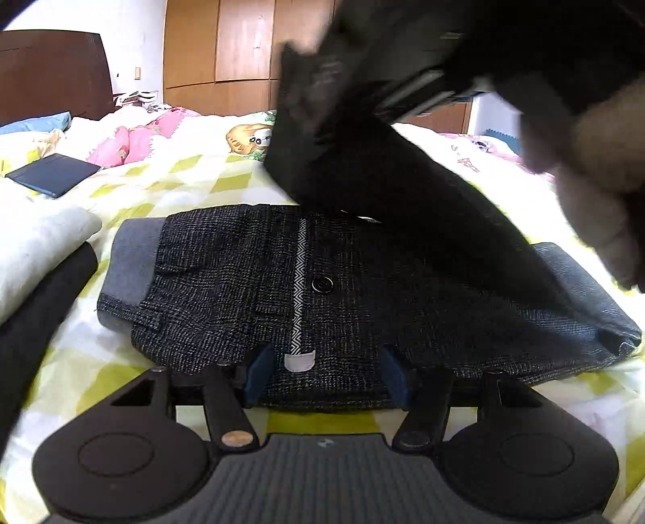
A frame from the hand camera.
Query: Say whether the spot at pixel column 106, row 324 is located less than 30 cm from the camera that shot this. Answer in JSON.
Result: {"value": true}
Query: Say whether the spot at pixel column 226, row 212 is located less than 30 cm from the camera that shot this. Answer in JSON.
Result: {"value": true}
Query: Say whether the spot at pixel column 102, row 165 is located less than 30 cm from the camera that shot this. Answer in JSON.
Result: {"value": false}
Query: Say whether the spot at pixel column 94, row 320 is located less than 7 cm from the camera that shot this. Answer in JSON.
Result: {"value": false}
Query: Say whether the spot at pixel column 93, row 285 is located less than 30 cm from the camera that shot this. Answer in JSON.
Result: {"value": true}
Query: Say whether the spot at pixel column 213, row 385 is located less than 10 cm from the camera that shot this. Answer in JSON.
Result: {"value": true}
